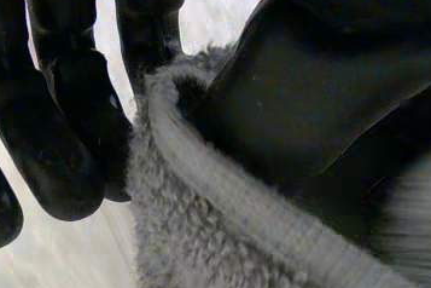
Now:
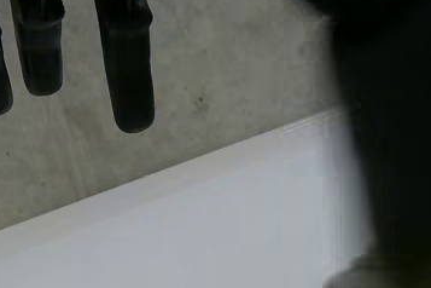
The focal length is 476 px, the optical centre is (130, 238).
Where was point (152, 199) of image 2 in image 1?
out of view
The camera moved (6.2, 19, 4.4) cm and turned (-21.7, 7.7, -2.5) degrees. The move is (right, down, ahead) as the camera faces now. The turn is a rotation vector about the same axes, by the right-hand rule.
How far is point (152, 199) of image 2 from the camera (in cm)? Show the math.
Match in image 1: out of view, so can't triangulate
Depth ≈ 58.5 cm
